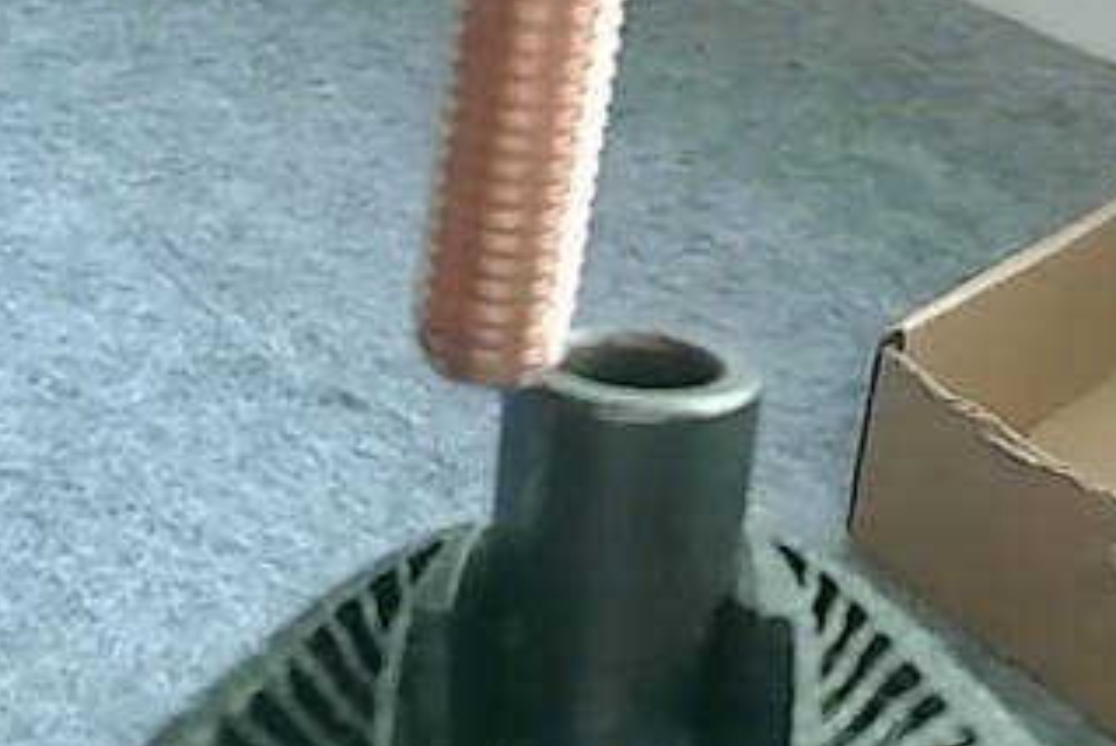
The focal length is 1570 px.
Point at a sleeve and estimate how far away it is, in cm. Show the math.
Pixel: (624, 583)
Endpoints: (456, 600), (753, 600)
Size in the image = 753 - 456 = 297 px
Actual size ~ 2.1 cm
Depth = focal length * actual size / size in the image = 1570 * 2.1 / 297 = 11.1 cm
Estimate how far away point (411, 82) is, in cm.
46.4
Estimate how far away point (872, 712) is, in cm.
10.1
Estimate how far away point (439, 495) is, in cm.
31.5
